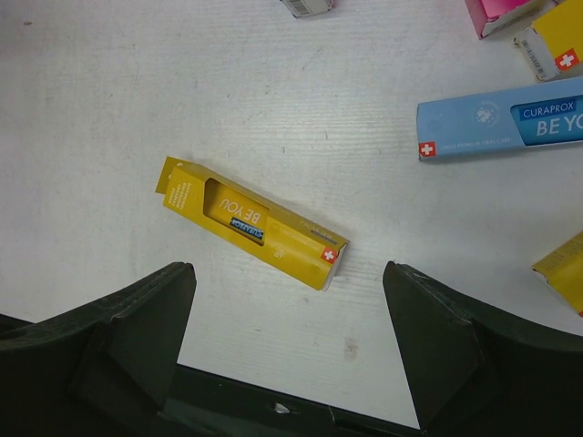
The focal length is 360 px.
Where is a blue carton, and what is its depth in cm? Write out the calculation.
Pixel: (516, 118)
Edges: (497, 92), (505, 150)
Size in the image = √((505 - 497)² + (150 - 92)²) = 59 px
Physical size ≈ 3.7 cm
Distance from the camera = focal length × physical size / size in the image = 360 × 3.7 / 59 = 22.6 cm
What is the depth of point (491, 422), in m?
0.071
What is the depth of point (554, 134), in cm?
22.4
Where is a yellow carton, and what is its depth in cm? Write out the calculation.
Pixel: (260, 227)
Edges: (236, 245), (260, 197)
Size in the image = √((260 - 236)² + (245 - 197)²) = 54 px
Physical size ≈ 4.5 cm
Distance from the camera = focal length × physical size / size in the image = 360 × 4.5 / 54 = 30.0 cm
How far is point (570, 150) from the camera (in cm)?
24.0
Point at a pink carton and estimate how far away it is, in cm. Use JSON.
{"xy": [490, 15], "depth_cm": 21.9}
